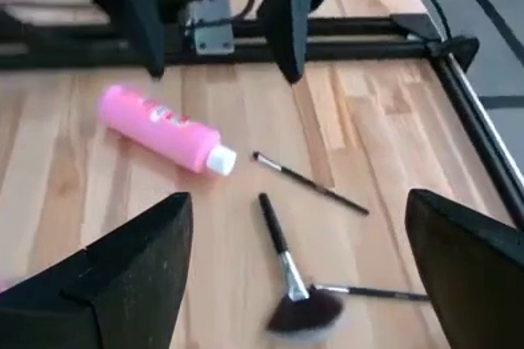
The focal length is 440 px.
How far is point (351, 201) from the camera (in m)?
0.46
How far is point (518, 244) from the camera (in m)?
0.08
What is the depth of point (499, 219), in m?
0.47
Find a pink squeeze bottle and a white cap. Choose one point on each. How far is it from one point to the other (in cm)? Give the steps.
Pink squeeze bottle: pixel (183, 139), depth: about 45.0 cm
White cap: pixel (222, 157), depth: about 45.0 cm
Gap in the image plane: about 4.4 cm
Depth gap = 45.0 - 45.0 = 0.0 cm
Total distance = sqrt(gap in the image plane^2 + depth gap^2) = sqrt(4.4^2 + 0.0^2) = 4.4 cm
